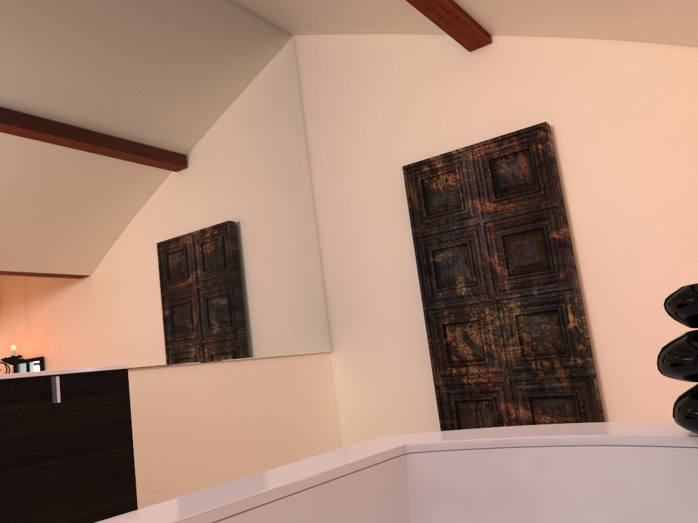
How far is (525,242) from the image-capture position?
2313 millimetres

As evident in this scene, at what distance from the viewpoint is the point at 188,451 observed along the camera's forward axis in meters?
2.19

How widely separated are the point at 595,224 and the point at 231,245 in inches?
56.3

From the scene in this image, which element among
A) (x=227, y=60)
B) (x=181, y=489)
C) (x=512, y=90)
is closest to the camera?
(x=181, y=489)

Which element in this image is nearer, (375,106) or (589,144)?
(589,144)

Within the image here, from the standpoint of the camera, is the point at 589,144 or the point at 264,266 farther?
the point at 264,266

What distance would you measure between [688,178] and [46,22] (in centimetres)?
225

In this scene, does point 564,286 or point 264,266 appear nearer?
point 564,286

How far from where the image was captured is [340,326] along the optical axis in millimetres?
2907

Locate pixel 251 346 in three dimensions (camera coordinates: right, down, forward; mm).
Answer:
(-405, 254, 2498)

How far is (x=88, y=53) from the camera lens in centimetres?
216

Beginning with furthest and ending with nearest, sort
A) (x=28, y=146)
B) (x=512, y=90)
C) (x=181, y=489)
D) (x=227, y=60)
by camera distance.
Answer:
(x=227, y=60) → (x=512, y=90) → (x=181, y=489) → (x=28, y=146)

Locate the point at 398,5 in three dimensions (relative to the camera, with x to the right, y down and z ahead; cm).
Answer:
(20, -114, 246)

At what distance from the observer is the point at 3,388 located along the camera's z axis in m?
1.36

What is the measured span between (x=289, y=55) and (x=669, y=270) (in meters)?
2.11

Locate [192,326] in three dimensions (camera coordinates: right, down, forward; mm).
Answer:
(-589, 154, 2274)

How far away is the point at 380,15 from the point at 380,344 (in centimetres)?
146

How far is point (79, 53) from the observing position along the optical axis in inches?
83.7

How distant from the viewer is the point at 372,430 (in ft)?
9.15

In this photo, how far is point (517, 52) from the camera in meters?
2.48

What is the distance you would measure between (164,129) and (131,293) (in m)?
0.69

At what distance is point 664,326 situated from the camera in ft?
6.84

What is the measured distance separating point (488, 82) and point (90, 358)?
1.88 m
